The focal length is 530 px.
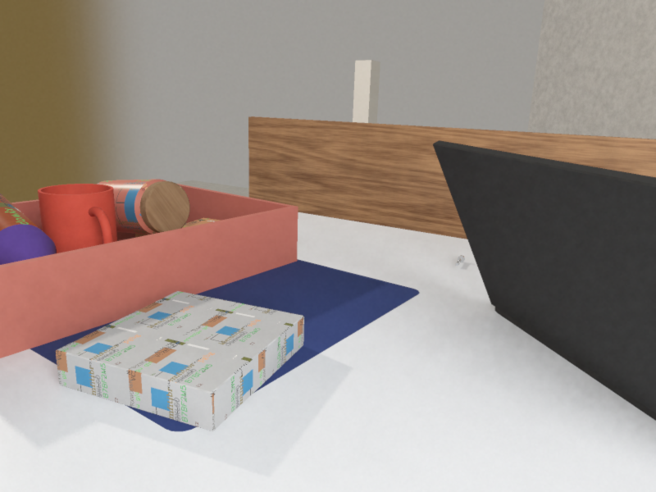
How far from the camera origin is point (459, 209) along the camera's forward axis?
51.3cm

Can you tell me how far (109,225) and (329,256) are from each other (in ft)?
0.984

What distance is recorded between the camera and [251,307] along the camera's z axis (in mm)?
472

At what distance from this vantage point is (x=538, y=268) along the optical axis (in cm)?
42.3

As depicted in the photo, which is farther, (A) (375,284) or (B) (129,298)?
(A) (375,284)

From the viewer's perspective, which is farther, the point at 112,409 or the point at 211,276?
the point at 211,276

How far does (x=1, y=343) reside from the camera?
42.5 centimetres

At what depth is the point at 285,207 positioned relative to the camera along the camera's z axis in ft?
2.281

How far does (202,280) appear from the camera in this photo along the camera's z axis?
1.918 feet

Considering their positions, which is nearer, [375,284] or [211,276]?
[211,276]

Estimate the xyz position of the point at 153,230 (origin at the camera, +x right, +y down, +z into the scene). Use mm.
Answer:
(-210, -18, 634)

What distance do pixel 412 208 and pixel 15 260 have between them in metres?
0.690

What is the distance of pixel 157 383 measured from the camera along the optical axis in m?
0.351

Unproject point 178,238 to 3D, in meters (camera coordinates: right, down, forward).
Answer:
(-0.156, -0.008, 0.547)

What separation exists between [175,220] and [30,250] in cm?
17.9

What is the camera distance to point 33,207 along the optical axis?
668 millimetres

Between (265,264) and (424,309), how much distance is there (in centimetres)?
21.3
